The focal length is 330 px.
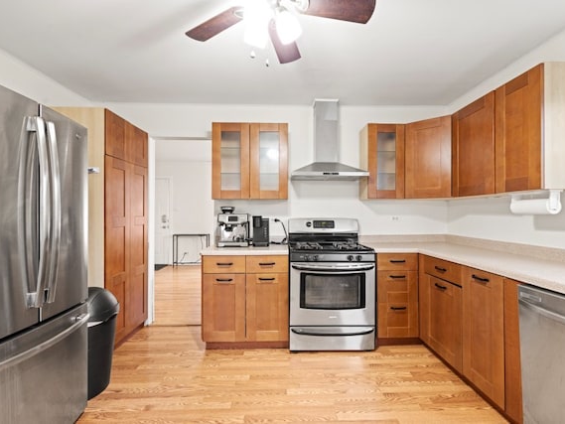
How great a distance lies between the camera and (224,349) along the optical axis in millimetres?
2989

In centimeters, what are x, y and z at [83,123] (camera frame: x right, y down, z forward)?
(-161, -72, 271)

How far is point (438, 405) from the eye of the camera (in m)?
2.07

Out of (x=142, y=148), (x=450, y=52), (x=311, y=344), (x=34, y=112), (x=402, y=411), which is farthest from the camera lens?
(x=142, y=148)

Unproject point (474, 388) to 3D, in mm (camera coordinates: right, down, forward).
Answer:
(1315, 1211, 2210)

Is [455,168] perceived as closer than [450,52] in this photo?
No

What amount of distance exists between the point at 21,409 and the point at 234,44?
2400 mm

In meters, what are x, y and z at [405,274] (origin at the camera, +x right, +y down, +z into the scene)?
(1.13, 0.57, 2.97)

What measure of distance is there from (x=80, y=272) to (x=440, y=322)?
102 inches

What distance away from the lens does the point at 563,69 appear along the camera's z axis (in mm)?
1908

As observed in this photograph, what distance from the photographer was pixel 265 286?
2.97 meters

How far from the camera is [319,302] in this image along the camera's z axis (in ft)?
9.60

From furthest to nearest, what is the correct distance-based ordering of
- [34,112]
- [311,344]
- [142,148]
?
[142,148]
[311,344]
[34,112]

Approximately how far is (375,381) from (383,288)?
839mm

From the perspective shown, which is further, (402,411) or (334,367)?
(334,367)

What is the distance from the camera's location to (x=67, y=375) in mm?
1789

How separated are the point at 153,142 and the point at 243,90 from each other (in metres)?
1.28

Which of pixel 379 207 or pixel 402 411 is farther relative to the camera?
pixel 379 207

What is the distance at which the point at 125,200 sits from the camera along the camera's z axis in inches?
120

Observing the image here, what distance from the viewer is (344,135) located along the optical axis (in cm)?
367

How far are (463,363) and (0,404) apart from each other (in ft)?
8.52

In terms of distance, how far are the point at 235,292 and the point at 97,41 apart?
221cm

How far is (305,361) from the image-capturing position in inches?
107
